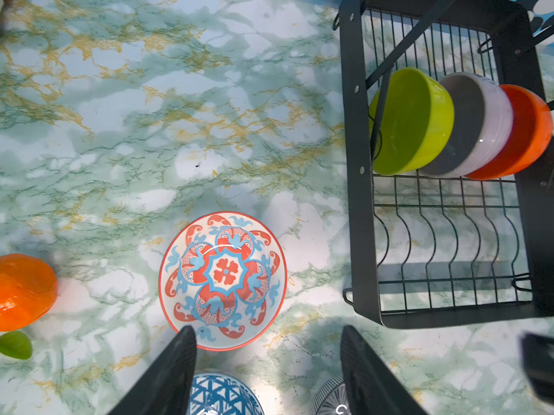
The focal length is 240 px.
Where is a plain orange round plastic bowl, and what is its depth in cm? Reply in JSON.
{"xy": [533, 126], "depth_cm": 26.3}
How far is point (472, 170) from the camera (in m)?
0.275
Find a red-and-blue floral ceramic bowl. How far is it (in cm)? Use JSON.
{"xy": [222, 271], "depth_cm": 28.0}
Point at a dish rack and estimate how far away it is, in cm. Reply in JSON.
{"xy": [464, 248], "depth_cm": 35.6}
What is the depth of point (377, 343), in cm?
31.2
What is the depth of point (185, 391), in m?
0.086
